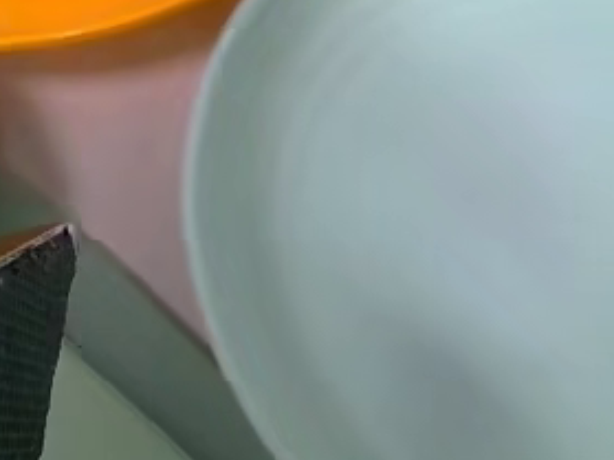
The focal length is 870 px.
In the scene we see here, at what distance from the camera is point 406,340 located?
0.173 metres

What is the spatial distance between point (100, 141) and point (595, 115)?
0.115m

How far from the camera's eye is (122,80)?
20.8cm

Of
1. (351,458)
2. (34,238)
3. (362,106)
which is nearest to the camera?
(34,238)

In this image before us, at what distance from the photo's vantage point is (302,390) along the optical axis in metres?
0.162

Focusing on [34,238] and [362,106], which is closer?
[34,238]

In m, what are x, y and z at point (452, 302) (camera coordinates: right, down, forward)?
(0.029, 0.015, 0.179)

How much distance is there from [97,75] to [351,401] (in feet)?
0.333

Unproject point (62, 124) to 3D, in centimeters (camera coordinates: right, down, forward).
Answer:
(-5.7, -2.5, 20.2)

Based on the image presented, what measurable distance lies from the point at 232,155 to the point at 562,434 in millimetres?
85

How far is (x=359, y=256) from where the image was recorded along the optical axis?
0.181 metres

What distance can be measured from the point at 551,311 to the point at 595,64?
68 millimetres

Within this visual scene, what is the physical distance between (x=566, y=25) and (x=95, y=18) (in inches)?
4.51

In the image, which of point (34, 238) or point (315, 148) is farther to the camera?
point (315, 148)

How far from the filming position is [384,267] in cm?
18.1

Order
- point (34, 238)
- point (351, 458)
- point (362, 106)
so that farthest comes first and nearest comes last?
point (362, 106) → point (351, 458) → point (34, 238)

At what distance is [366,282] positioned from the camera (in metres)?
0.179

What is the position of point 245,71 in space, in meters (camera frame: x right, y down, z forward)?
(-0.013, -0.035, 0.188)

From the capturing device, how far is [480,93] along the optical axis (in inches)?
8.08

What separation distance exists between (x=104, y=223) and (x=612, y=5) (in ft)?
0.448

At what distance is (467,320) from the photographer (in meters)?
0.177

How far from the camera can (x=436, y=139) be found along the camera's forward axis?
19.8cm

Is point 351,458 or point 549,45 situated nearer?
point 351,458
